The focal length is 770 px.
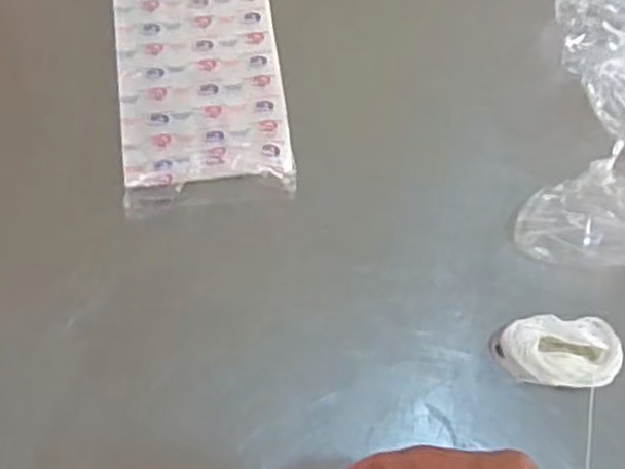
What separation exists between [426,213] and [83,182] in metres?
0.315

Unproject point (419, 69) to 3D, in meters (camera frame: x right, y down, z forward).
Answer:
(0.110, -0.169, 0.785)

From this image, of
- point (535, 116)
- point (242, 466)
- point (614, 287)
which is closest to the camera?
point (242, 466)

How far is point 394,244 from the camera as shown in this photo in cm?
71.3

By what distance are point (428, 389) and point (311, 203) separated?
197 millimetres

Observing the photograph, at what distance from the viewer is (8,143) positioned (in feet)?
2.356

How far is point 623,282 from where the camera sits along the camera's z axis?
27.23 inches

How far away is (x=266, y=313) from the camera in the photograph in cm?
67.2

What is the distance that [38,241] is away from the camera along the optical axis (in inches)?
26.90

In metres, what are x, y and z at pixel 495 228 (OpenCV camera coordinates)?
(0.171, -0.006, 0.717)

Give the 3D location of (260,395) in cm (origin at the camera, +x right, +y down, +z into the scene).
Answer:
(-4.3, 13.4, 64.4)

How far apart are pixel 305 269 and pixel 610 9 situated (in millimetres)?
397

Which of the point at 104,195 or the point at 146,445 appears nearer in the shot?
the point at 146,445

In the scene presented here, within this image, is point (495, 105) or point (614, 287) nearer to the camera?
point (614, 287)

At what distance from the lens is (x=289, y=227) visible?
2.294 feet

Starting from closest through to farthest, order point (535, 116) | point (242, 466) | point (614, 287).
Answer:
point (242, 466), point (614, 287), point (535, 116)

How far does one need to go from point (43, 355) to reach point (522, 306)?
0.410 metres

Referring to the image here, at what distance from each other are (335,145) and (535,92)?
0.213 meters

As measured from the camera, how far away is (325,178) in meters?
0.724

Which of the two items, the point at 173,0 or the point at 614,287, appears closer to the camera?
the point at 614,287

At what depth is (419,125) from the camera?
0.759 metres

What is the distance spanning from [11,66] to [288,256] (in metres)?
0.334

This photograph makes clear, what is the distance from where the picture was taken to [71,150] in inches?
28.14
